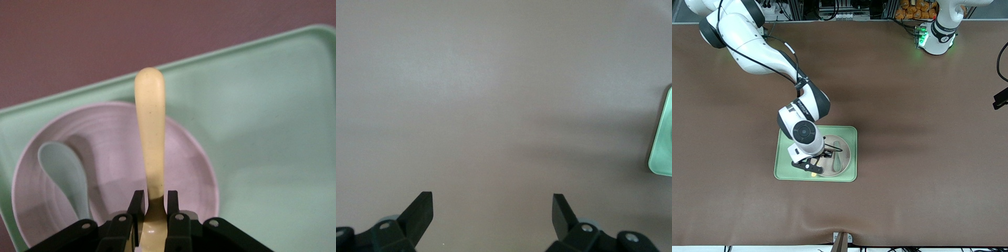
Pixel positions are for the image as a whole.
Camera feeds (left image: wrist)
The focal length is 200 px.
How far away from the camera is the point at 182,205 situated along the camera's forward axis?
21.7 cm

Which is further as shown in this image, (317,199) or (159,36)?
(317,199)

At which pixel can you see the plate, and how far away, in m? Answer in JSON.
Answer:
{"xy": [193, 158], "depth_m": 0.206}

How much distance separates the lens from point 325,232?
22.5 cm

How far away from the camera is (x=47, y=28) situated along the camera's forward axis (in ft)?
0.650

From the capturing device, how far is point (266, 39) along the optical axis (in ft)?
0.632

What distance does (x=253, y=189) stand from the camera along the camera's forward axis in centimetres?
21.8

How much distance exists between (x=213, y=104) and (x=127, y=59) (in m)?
0.097

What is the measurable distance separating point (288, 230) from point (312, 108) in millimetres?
137

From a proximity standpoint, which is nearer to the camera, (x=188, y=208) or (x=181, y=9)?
(x=181, y=9)

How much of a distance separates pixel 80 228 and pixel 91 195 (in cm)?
11.8

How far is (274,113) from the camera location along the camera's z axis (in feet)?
0.675

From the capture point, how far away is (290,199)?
21.9cm

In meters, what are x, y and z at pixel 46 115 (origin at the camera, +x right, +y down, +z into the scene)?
(-0.125, -0.012, 0.206)

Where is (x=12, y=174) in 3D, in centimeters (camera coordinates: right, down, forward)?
(-16.8, 5.2, 21.5)

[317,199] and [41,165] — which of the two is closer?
[41,165]

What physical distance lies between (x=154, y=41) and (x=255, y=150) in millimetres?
151

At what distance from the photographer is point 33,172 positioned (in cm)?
20.0
